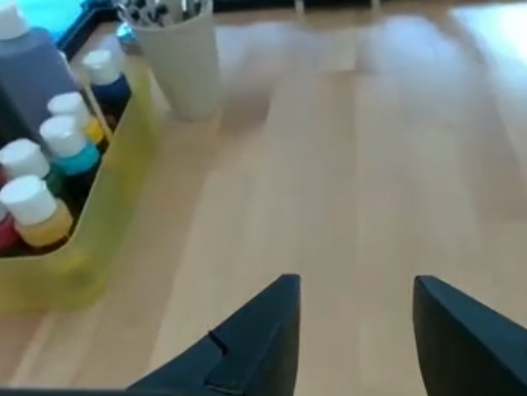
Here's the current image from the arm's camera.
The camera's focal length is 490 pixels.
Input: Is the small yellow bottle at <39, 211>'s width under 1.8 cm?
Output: no
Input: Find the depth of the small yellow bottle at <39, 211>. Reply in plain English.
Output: The small yellow bottle at <39, 211> sits 12.3 in from the camera.
